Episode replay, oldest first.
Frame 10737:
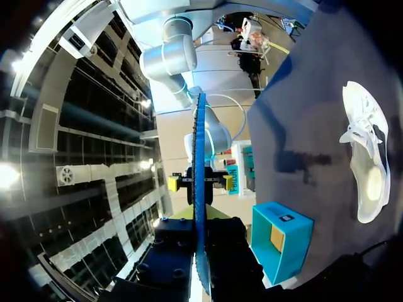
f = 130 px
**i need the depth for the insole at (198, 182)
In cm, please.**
8.7

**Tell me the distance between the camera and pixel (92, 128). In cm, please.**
362.8

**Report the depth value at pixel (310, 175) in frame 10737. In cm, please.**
35.5

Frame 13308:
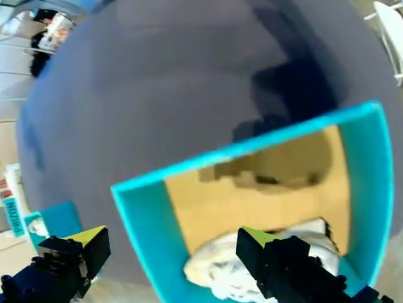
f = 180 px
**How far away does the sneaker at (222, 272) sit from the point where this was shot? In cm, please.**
24.8

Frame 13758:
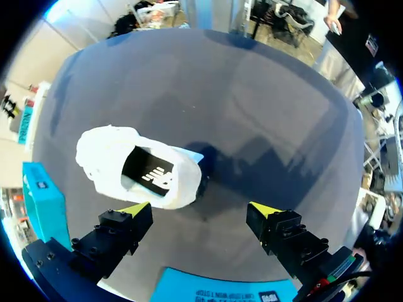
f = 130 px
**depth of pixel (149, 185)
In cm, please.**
18.9

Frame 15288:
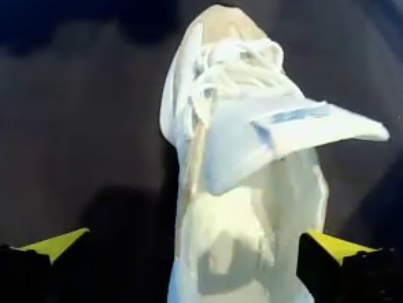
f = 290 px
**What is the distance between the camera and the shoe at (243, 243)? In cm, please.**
21.3

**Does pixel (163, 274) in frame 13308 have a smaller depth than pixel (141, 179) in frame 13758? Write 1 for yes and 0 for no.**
0

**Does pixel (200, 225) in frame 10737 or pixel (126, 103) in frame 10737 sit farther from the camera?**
pixel (126, 103) in frame 10737

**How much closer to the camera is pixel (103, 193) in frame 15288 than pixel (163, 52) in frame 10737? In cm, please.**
6.9

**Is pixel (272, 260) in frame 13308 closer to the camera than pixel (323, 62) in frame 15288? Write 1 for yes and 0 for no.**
1

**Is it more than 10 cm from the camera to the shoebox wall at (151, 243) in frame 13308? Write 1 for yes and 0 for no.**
1

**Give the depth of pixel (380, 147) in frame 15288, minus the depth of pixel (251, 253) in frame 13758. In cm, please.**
6.7

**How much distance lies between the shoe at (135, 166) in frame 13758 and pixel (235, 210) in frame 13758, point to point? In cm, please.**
19.5

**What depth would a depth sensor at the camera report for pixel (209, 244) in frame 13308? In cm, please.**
32.4

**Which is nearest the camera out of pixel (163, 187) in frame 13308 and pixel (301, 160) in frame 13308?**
pixel (301, 160) in frame 13308

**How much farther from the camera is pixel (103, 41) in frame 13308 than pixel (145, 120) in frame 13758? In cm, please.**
14.2

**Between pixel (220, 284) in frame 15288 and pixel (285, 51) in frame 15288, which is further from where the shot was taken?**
pixel (285, 51) in frame 15288

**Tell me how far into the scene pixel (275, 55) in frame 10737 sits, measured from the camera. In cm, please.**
127.4

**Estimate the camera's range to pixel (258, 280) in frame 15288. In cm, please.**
20.5

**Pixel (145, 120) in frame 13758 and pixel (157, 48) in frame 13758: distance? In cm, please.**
22.2

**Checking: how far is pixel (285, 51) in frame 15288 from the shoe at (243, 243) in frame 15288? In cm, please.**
20.3

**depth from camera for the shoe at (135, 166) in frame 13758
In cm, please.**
19.9

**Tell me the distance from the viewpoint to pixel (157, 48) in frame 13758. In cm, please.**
27.7

